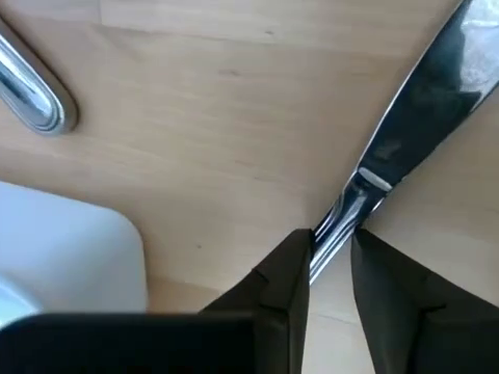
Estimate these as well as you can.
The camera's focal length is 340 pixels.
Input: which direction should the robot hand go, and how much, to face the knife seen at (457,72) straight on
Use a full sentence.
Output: To aim the arm at the knife seen at (457,72), jog it 2.6 centimetres right and 5.3 centimetres up.
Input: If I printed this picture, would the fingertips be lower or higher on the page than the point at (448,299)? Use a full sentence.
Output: The fingertips are higher in the picture.
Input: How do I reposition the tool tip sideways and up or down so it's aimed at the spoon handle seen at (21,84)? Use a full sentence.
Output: To face the spoon handle seen at (21,84) head-on, the hand should translate 9.5 centimetres left and 4.9 centimetres up.
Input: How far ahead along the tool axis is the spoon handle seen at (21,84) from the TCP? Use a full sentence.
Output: The remaining forward travel before the fingers are even with the spoon handle seen at (21,84) is 0.9 centimetres.
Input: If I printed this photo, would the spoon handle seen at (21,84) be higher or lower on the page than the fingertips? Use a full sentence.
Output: The spoon handle seen at (21,84) is higher in the photo.
